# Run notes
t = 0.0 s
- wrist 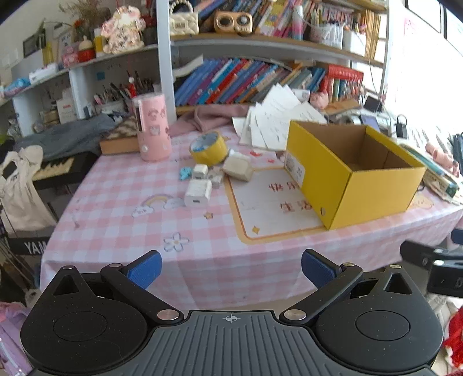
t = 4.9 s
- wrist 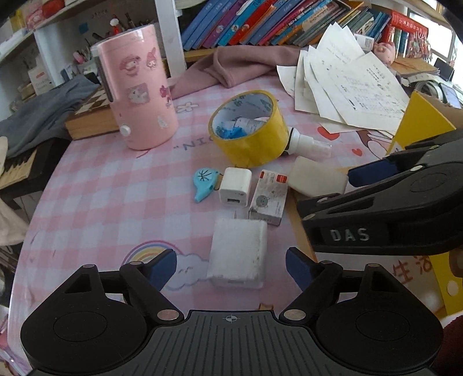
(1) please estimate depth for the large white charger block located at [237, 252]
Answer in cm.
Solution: 15.9
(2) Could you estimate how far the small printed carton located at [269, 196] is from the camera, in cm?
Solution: 20.4
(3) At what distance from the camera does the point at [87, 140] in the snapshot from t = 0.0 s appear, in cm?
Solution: 55.4
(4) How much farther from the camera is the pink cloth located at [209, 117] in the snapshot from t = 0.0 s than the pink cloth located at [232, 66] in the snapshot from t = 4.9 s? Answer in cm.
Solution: 30.5
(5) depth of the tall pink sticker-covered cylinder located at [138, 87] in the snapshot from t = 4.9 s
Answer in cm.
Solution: 21.1
